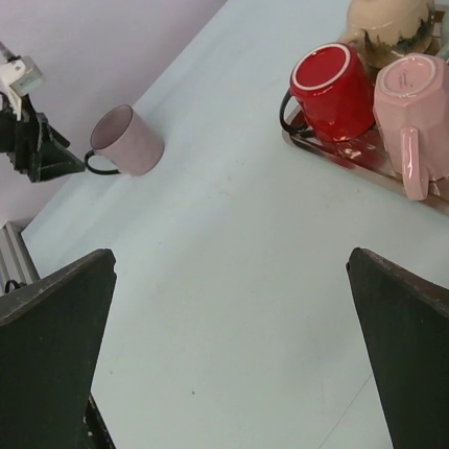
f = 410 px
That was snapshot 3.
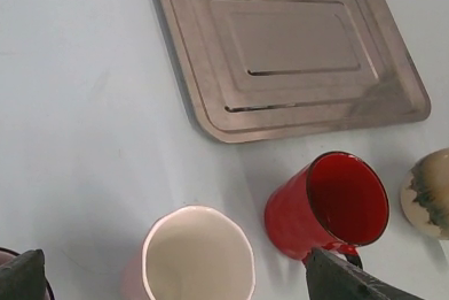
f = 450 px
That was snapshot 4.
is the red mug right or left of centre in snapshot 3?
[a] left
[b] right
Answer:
[b] right
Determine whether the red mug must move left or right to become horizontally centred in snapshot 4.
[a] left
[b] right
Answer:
[a] left
